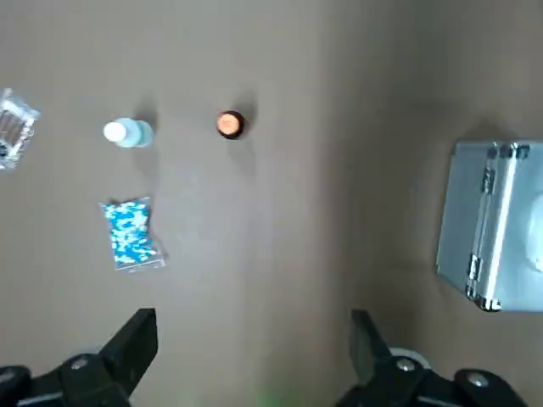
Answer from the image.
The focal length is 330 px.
<question>Please compare the hinges at (488, 181) and the spot at pixel (47, 260) and say which is nearer to the camera.</question>
<answer>The hinges at (488, 181).</answer>
<question>I need to know if the spot at pixel (465, 237) is closer than 1000 mm to the camera.</question>
<answer>Yep.</answer>
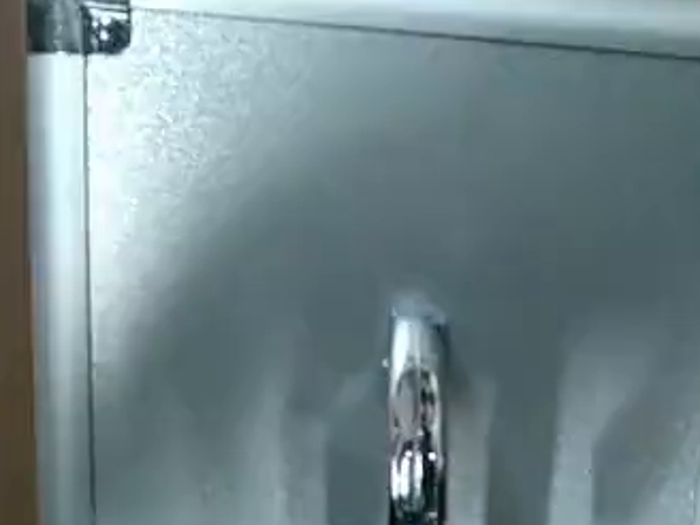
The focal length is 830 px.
<question>I need to know if the spot at pixel (611, 278) is closer than 110 mm to the camera.</question>
<answer>Nope.</answer>
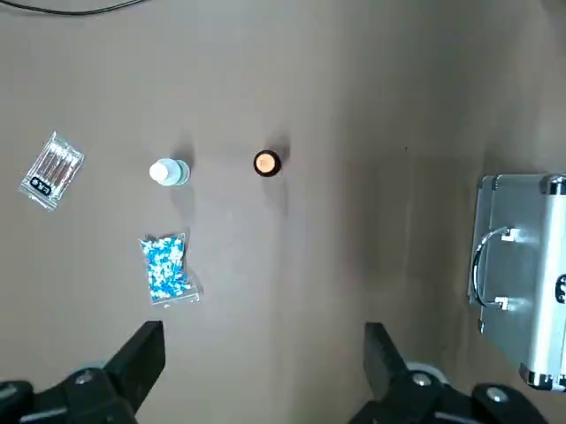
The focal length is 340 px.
<question>I need to know if the brown bottle at (265, 163) is closer than 750 mm to the camera.</question>
<answer>Yep.</answer>
